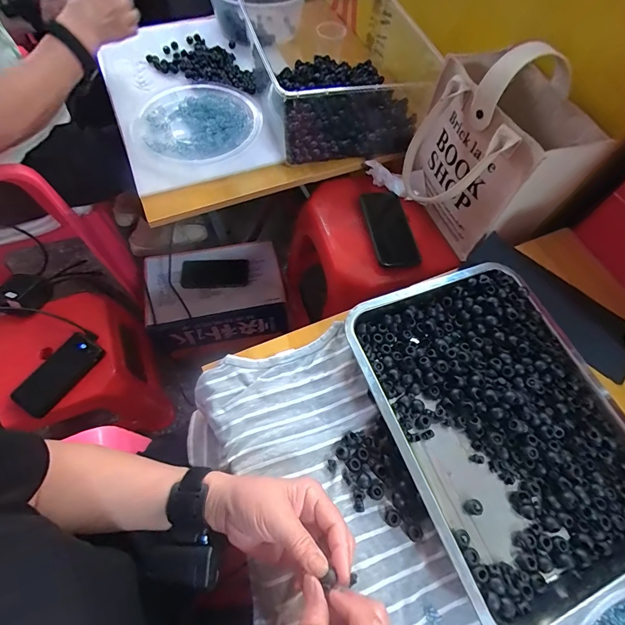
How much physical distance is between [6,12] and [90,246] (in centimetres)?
44.3

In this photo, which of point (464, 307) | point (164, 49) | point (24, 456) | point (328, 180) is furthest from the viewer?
point (164, 49)

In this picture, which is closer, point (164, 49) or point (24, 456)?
point (24, 456)

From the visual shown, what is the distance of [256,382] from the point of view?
418 millimetres

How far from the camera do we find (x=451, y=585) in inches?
13.39

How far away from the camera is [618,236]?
0.506 meters

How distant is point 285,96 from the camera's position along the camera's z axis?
495 millimetres

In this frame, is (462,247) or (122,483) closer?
(122,483)

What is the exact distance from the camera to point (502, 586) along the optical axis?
0.330 m

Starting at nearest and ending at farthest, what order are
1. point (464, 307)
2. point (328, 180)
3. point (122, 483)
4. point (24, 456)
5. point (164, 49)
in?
point (24, 456)
point (122, 483)
point (464, 307)
point (328, 180)
point (164, 49)

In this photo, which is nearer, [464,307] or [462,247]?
[464,307]

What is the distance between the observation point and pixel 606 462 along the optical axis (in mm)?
387

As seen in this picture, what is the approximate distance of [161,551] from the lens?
0.326 metres

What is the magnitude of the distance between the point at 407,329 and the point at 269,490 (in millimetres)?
246

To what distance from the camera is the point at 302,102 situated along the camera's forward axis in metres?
0.614

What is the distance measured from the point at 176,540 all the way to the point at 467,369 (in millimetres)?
356

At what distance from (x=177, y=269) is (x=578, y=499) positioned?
846mm

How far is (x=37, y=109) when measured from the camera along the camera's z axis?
541mm

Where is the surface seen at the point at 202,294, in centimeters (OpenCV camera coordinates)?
(-26.8, -4.3, 86.0)

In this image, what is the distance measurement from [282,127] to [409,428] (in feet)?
1.768

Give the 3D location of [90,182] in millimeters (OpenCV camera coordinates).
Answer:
(-465, -274, 744)

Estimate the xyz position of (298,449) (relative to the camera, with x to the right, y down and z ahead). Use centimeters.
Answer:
(-1.5, 15.0, 38.9)

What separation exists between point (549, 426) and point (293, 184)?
0.529m
